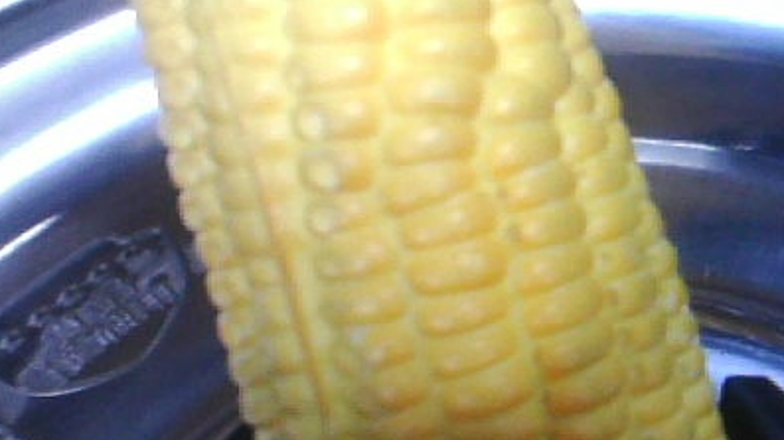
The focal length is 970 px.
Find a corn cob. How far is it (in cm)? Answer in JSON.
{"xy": [457, 328], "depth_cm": 8.2}
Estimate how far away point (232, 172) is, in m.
0.086
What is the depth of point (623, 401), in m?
0.085
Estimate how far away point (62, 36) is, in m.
0.111
